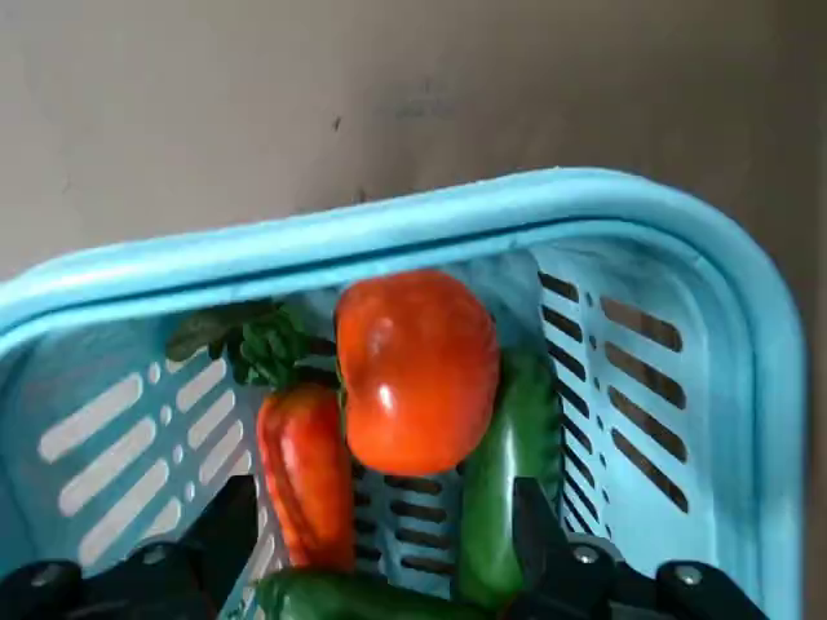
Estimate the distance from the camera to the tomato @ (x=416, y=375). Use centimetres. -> 18.9
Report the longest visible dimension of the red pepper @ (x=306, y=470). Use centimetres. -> 9.1
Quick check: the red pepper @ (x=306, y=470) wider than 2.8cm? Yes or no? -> yes
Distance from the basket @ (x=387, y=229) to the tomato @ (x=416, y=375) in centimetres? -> 10.0
